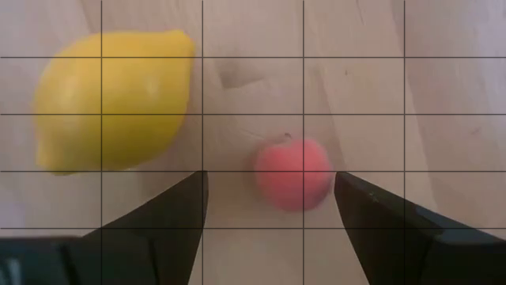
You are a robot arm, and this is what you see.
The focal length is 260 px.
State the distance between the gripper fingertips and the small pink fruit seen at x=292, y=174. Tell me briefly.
From the fingertips, the distance to the small pink fruit seen at x=292, y=174 comes to 8mm.
